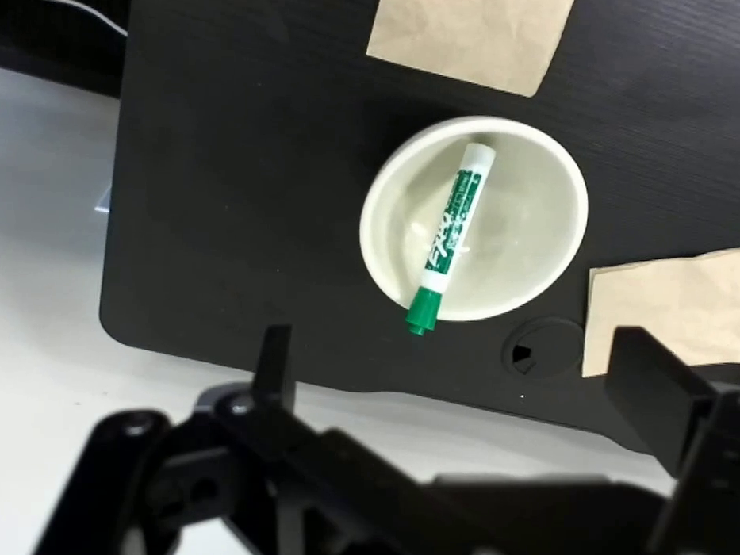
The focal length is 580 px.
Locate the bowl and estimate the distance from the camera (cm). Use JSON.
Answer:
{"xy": [531, 224], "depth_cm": 36.6}

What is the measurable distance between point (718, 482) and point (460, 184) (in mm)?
263

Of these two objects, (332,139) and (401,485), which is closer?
(401,485)

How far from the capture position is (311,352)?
0.46 meters

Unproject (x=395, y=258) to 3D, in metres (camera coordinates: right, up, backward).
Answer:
(0.015, 0.012, -0.360)

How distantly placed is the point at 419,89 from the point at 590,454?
0.45 m

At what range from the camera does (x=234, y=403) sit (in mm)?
113

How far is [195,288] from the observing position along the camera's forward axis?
41.7 centimetres

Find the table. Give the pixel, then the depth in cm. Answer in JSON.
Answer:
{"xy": [224, 256], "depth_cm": 40.4}

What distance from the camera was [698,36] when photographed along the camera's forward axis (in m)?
0.35

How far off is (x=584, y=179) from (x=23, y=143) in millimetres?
694

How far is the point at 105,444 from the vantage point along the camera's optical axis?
99mm

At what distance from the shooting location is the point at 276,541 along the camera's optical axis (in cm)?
10.1

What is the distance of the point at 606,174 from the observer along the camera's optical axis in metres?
0.39

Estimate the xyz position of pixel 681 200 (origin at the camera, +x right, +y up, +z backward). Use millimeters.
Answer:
(211, 52, -408)

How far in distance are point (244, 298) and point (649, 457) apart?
47.2cm

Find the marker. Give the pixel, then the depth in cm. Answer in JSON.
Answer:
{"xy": [450, 232], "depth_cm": 33.7}

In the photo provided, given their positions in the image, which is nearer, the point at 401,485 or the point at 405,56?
the point at 401,485

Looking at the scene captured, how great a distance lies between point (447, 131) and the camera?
0.993 feet

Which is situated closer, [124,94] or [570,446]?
[124,94]
